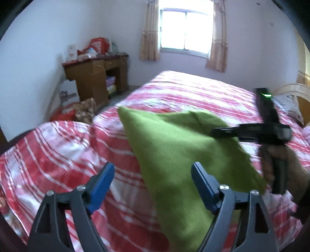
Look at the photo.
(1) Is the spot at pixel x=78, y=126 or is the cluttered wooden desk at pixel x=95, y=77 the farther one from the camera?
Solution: The cluttered wooden desk at pixel x=95, y=77.
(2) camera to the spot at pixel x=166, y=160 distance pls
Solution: 0.152 metres.
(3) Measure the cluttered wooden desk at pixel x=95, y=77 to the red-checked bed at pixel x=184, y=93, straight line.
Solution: 1.241 metres.
